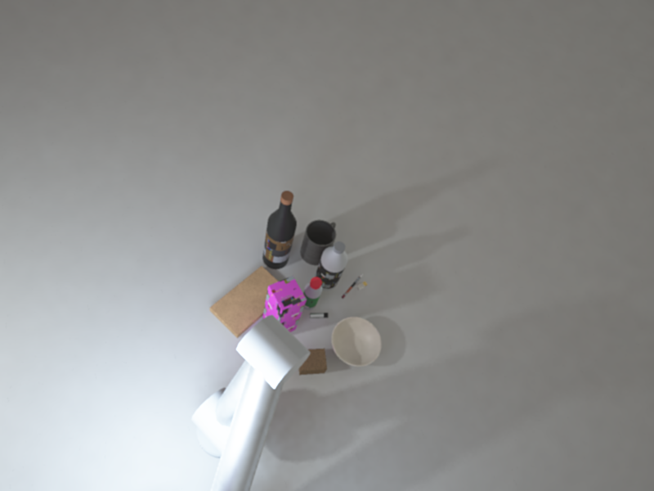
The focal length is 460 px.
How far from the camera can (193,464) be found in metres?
1.040

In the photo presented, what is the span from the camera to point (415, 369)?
4.122 feet

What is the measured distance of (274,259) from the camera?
4.211ft

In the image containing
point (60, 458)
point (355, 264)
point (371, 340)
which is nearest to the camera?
point (60, 458)

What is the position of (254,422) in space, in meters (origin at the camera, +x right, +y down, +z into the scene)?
(-0.134, 0.328, 0.858)

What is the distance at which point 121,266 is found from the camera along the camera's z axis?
125.1 centimetres

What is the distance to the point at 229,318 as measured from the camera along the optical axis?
3.967 ft

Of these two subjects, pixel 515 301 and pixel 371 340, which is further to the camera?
pixel 515 301

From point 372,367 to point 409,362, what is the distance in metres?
0.108

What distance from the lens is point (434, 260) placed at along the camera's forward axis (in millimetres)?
1456

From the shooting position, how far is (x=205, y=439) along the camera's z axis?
1040mm

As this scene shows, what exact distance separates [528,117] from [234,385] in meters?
1.648

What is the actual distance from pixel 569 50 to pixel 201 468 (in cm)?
239.6

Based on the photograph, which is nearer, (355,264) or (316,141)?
(355,264)

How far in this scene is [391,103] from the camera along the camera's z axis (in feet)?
5.928

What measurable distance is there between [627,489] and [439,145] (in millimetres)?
1194

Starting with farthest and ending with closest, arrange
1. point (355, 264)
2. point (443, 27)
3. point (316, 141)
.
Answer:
point (443, 27), point (316, 141), point (355, 264)

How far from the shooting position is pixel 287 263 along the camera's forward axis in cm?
135.0

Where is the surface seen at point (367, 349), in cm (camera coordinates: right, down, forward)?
(11.0, 28.0, 125.4)

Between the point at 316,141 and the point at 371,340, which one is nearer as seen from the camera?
the point at 371,340

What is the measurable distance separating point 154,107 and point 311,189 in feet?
1.981

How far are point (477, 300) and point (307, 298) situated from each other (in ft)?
1.766

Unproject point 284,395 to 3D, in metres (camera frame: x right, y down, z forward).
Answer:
(-0.107, 0.374, 1.155)
